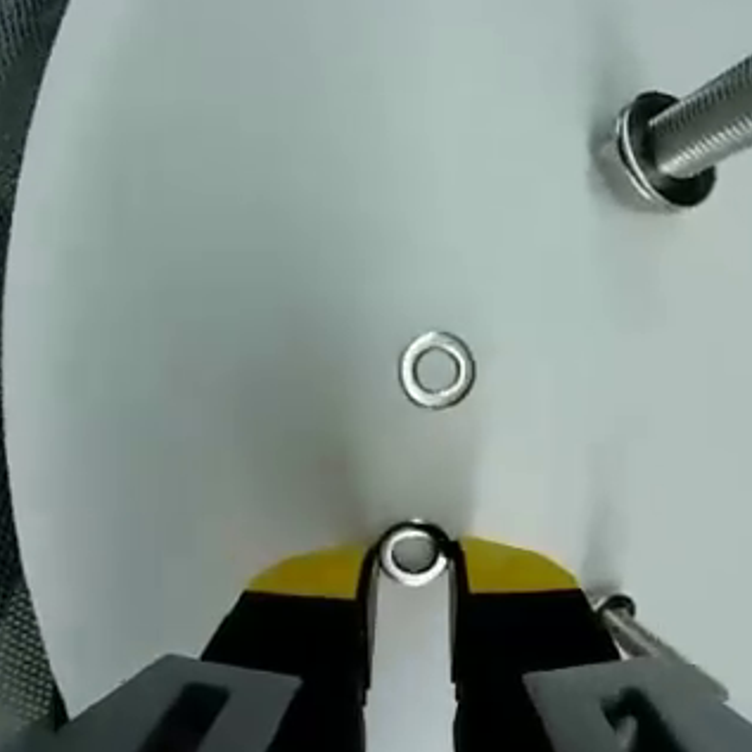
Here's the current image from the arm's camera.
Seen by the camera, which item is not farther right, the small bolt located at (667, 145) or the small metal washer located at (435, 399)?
the small metal washer
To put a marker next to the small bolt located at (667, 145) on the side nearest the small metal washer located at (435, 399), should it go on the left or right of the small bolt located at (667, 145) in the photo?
left
